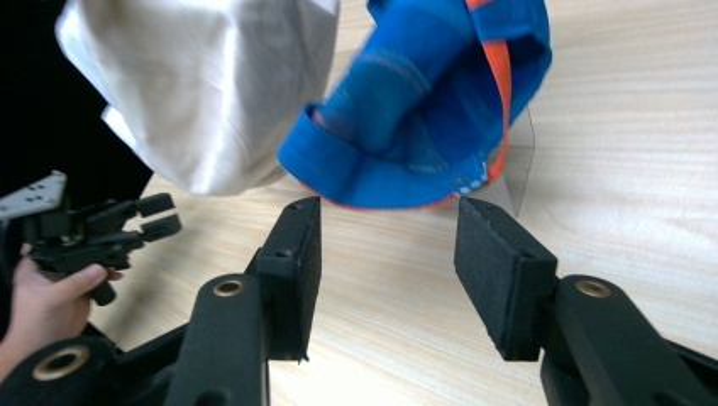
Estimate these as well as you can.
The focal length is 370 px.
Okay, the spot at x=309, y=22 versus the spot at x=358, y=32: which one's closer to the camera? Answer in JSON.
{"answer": "spot at x=309, y=22"}

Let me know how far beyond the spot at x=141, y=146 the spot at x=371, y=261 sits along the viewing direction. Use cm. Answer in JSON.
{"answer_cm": 8.8}

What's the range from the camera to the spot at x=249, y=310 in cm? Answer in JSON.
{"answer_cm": 6.2}

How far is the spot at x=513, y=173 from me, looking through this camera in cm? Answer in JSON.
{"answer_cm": 29.4}

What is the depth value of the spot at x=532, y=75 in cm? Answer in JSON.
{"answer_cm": 21.0}

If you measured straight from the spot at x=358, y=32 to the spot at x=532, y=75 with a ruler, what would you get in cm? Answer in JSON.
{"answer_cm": 32.9}

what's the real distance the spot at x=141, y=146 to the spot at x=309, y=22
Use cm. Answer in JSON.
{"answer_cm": 13.9}

